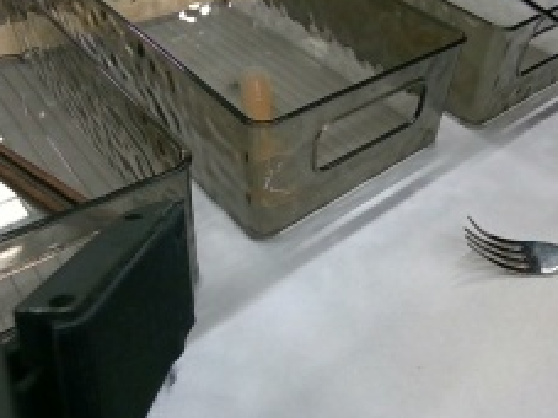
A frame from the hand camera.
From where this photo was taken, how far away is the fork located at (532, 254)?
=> about 273 millimeters
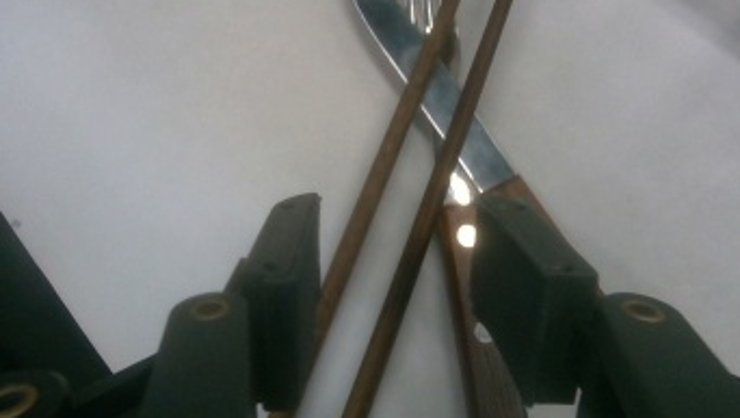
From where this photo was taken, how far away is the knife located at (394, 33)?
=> about 161 millimeters
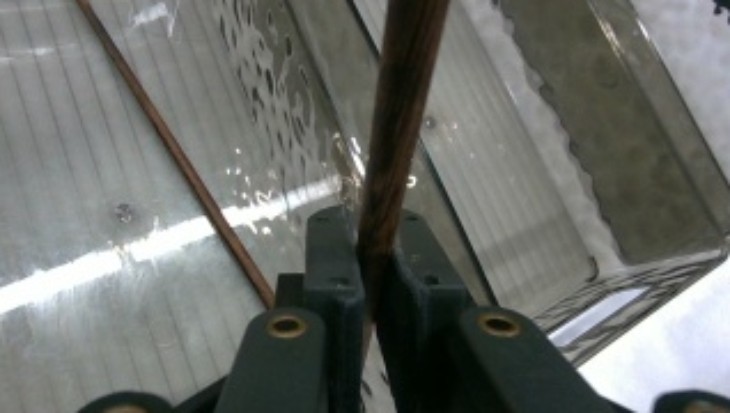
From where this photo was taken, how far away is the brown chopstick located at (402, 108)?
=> about 69 millimeters
